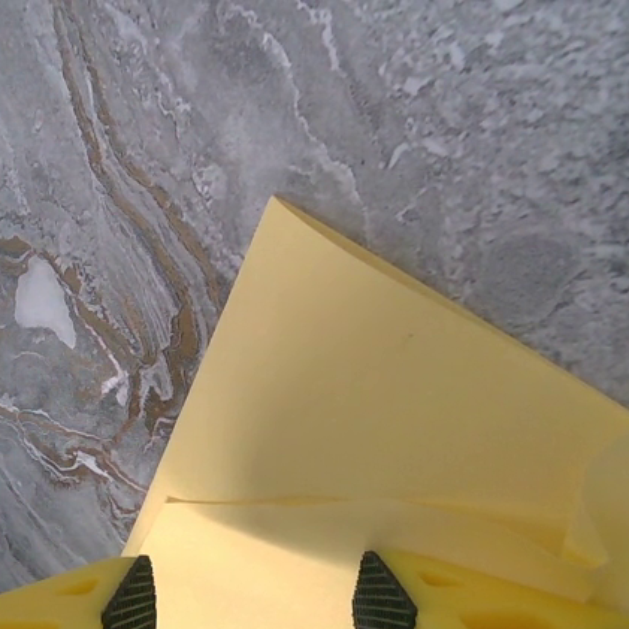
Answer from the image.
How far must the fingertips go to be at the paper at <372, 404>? Estimated at 3 centimetres.
